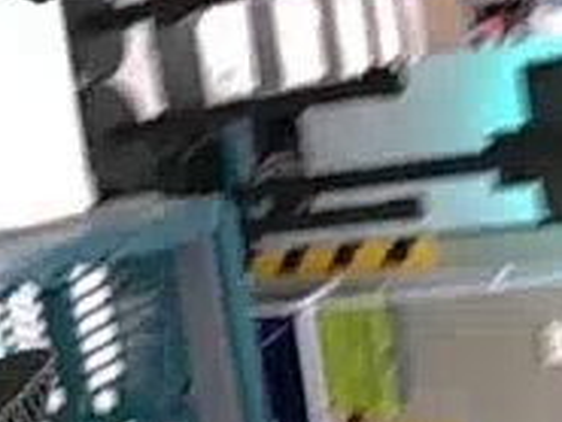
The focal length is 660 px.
Q1. I'd like the distance from the camera to the point at (x=211, y=89).
A1. Around 2.53 m

Q2. I'd like the distance from the camera to the point at (x=10, y=217).
A2. Around 0.59 m

Q3. I'd like the distance from the camera to the point at (x=202, y=362).
A3. Around 0.42 m

Q4. I'd like the distance from the camera to the point at (x=195, y=356).
A4. Around 0.42 m

Q5. I'd like the distance from the camera to the point at (x=493, y=217).
A5. Around 2.02 m

